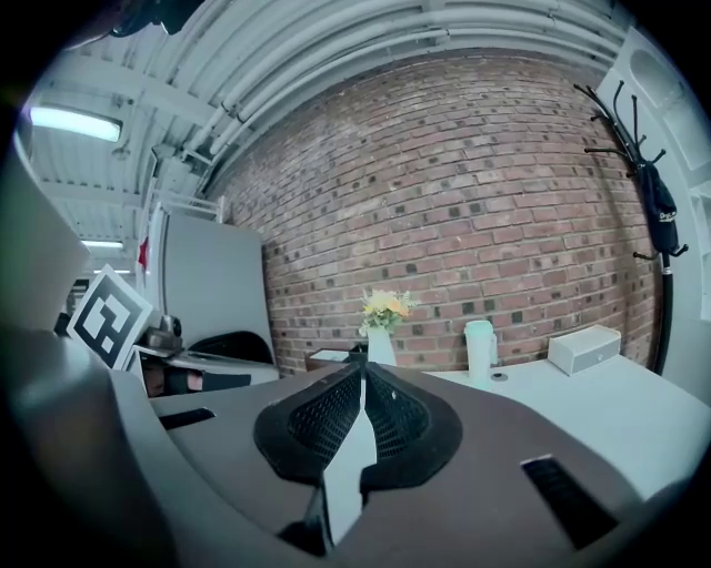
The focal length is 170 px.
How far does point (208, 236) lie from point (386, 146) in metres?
0.891

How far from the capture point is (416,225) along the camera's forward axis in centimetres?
59.6

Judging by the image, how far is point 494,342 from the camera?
0.427 meters

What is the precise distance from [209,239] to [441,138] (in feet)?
3.595

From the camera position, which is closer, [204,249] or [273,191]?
[204,249]

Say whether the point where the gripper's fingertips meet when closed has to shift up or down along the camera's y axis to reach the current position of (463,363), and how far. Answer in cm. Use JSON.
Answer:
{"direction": "down", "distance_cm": 24.5}

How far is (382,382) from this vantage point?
8.2cm

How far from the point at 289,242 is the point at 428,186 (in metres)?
0.720

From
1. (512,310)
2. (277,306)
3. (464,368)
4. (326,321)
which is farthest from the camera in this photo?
(277,306)

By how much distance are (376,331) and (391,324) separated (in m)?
0.056

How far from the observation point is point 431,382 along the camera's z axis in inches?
2.88

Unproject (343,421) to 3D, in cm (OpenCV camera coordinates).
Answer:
(-0.9, 8.0, 8.1)

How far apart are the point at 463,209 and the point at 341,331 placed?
0.699 metres

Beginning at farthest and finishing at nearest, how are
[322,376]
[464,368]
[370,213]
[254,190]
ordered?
[254,190]
[370,213]
[464,368]
[322,376]

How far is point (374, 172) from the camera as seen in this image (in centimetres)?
65.3

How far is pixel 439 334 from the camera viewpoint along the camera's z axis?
0.568m

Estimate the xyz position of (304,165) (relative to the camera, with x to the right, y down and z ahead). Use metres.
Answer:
(-0.313, -0.663, 0.813)

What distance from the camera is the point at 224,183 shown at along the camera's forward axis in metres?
1.257

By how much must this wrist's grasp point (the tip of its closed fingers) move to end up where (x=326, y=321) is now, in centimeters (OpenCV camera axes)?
(-15.3, 12.8, 65.9)

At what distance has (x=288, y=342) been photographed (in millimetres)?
873

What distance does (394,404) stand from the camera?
0.228 feet

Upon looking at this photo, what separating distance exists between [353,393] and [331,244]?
2.316 feet

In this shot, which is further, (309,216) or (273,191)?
(273,191)

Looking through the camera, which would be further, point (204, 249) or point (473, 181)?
point (204, 249)

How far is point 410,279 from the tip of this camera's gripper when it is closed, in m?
0.543

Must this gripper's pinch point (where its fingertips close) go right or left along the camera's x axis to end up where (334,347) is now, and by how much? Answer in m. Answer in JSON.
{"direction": "left", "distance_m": 0.111}

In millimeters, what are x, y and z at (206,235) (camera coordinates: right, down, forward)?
(-681, -208, 573)
